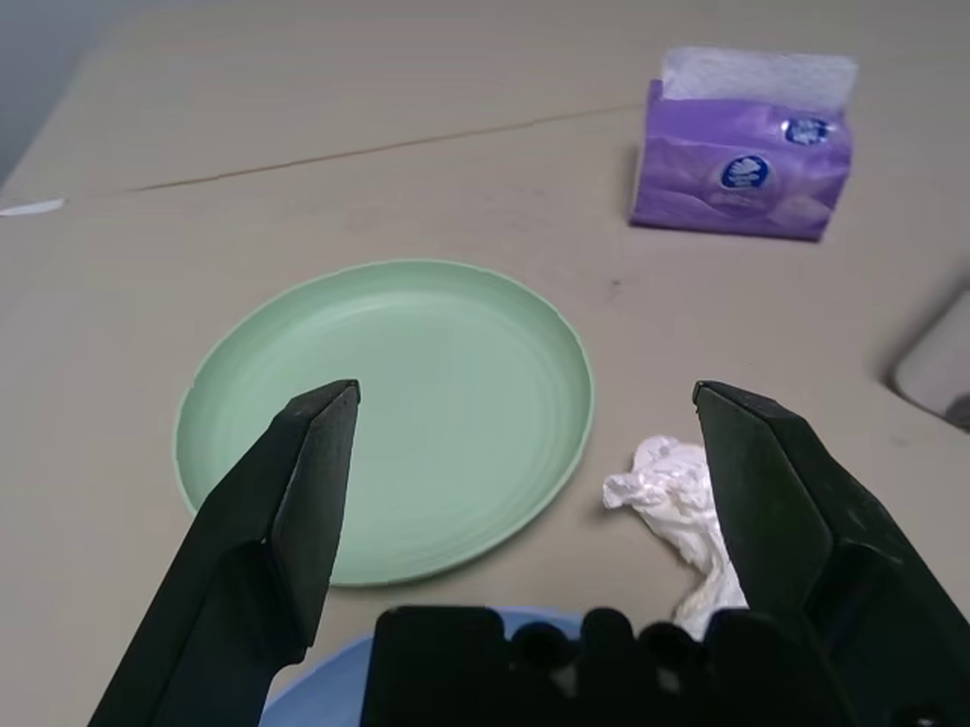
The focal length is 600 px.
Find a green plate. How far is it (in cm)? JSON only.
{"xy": [470, 367], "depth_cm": 30.6}
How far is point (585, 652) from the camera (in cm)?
6.3
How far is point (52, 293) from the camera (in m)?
0.388
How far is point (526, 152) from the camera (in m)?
0.477
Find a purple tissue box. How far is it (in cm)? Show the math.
Pixel: (738, 167)
Opposite edges: (643, 152), (842, 181)
Size in pixels = √((842 - 643)² + (181 - 152)²) = 201 px
Actual size ≈ 11.4 cm
Distance from the camera = focal length × actual size / size in pixels = 600 × 11.4 / 201 = 34.0 cm
